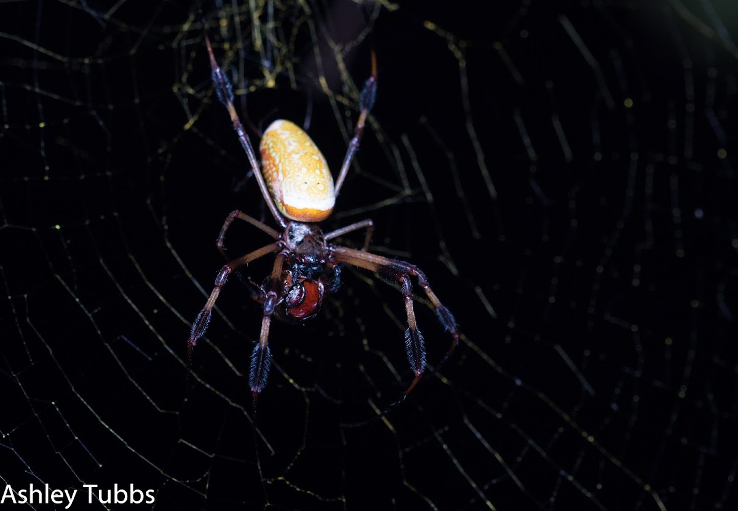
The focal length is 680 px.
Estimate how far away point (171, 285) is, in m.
0.144
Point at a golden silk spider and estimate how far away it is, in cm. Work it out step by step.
Position in the image: (305, 239)
Edge pixels: (205, 34), (403, 398)
Size in the image = √((403 − 205)² + (398 − 34)²) = 414 px
Real size ≈ 7.5 cm
Depth = focal length × real size ÷ size in the image = 680 × 7.5 ÷ 414 = 12.3 cm
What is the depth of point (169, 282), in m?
0.143
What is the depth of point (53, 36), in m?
0.144
